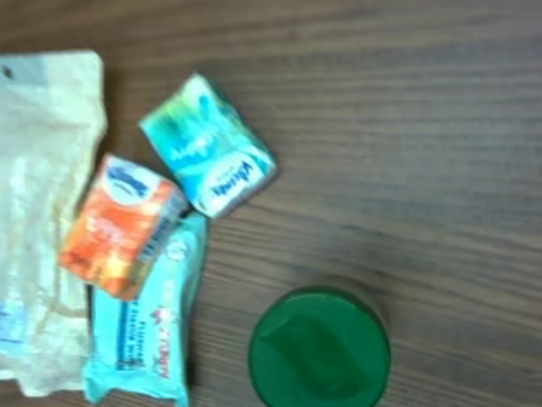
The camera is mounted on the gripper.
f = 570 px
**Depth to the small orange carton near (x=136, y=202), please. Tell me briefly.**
The estimated depth of the small orange carton near (x=136, y=202) from the camera is 12.9 in.

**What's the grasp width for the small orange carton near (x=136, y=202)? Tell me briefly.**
Side to side, the width of the small orange carton near (x=136, y=202) is about 2.1 in.

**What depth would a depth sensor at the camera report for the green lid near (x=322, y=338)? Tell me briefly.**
The green lid near (x=322, y=338) sits 10.1 in from the camera.

